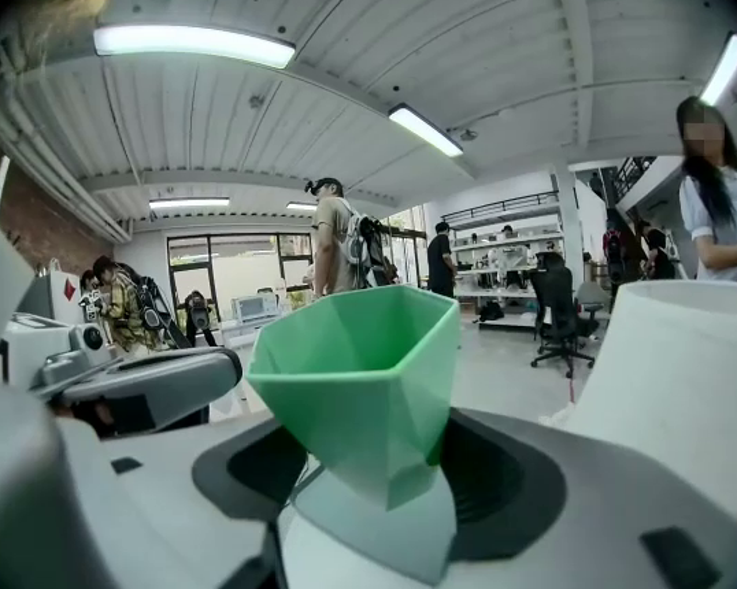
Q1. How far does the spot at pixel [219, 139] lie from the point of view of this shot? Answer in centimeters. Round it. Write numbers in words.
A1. one hundred eighty-two centimetres

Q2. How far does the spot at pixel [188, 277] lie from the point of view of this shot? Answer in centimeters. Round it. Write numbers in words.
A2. three hundred eighty-five centimetres

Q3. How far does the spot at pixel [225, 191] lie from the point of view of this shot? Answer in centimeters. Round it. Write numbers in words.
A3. three hundred five centimetres

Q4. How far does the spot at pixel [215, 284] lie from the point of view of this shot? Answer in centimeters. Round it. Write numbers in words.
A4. four hundred twenty-two centimetres

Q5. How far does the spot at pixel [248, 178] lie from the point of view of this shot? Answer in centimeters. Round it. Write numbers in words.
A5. two hundred seventy-three centimetres

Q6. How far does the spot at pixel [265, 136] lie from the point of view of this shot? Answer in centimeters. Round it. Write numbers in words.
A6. two hundred two centimetres

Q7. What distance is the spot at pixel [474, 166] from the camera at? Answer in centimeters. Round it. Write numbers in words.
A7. three hundred twenty-four centimetres

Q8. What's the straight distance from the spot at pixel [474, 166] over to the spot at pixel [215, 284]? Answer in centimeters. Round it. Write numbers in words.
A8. five hundred ninety-nine centimetres

